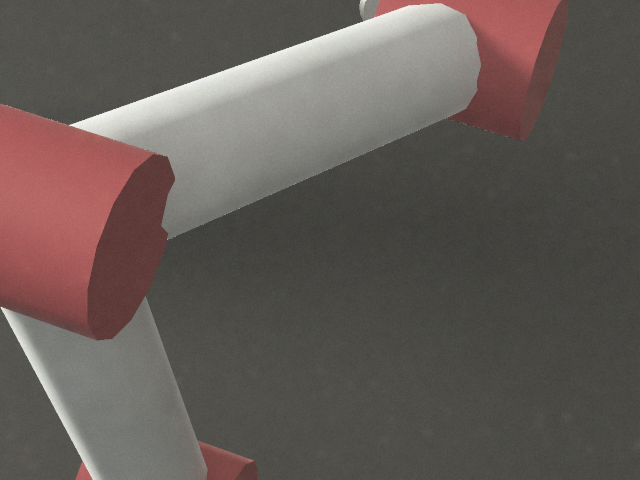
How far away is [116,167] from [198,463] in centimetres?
20.8

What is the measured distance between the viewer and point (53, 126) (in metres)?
0.450

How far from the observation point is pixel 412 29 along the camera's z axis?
1.811 feet

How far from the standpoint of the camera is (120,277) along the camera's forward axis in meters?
0.451

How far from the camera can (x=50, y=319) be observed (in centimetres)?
44.8

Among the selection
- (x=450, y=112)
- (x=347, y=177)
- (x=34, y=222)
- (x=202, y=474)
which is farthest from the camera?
(x=347, y=177)

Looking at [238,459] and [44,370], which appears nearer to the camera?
[44,370]

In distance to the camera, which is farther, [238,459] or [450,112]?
[238,459]

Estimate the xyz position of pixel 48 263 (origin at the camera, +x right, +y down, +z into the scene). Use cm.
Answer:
(-6.9, 0.6, 43.2)

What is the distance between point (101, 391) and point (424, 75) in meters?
0.143

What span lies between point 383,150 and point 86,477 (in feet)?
1.026

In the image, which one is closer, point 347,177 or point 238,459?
point 238,459

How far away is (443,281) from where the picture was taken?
84.4 centimetres

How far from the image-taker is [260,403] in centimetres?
80.0

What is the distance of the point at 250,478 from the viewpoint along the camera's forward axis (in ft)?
2.174

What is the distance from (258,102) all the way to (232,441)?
12.61 inches

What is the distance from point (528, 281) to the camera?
0.844 m

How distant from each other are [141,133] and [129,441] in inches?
5.10

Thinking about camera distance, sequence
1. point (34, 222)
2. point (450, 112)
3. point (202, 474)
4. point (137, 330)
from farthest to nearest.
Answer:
point (202, 474), point (450, 112), point (137, 330), point (34, 222)

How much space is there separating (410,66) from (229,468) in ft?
0.609

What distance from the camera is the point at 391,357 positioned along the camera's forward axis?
816 millimetres

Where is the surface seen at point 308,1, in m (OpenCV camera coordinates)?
(-0.007, -0.135, 0.965)

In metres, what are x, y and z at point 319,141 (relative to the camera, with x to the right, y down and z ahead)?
(0.000, -0.030, 0.512)
